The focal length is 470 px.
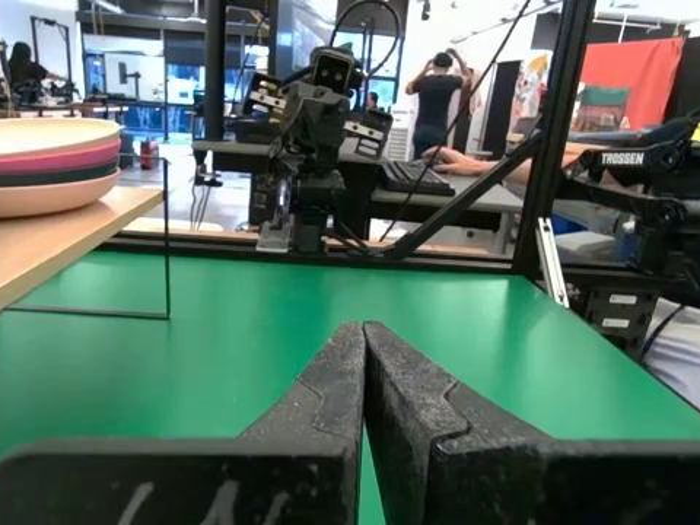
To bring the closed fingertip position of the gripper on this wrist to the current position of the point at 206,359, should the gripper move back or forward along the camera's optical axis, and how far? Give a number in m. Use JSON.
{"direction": "forward", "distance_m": 0.354}

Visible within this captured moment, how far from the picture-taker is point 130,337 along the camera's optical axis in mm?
489

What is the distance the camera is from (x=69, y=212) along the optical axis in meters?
0.366

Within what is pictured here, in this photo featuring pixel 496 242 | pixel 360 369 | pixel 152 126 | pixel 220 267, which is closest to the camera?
pixel 360 369

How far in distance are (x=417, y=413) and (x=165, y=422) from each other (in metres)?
0.360

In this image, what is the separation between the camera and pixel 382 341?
0.304ft

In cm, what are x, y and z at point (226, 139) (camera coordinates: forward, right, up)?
(116.3, -30.8, 30.8)

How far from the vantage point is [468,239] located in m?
1.078

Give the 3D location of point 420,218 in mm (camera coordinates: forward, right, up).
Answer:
(1124, 164, 104)

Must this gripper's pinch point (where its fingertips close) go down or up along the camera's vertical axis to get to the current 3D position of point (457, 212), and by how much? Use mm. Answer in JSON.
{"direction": "up", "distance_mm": 103}

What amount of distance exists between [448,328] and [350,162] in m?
0.600

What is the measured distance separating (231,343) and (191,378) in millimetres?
73

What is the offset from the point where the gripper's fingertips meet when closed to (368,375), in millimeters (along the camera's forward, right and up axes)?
(-22, 1, -1)

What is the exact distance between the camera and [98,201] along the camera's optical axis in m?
0.409

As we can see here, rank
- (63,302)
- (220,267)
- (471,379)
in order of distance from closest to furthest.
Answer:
(471,379) < (63,302) < (220,267)

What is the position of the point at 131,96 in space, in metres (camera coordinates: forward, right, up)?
(4.726, -2.249, 1.710)

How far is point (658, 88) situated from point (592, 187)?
3320 mm

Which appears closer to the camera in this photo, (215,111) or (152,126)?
(215,111)

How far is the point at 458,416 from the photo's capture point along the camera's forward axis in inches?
2.53

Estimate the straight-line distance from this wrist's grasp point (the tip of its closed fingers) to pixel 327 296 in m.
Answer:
0.540

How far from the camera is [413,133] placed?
358.2 centimetres

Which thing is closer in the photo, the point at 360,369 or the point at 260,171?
the point at 360,369

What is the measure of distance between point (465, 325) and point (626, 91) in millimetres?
3492

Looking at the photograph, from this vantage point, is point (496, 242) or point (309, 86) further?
point (496, 242)

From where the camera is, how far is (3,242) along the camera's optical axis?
28.3 centimetres

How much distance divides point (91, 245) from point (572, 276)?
76.8 cm

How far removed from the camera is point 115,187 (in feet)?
1.572
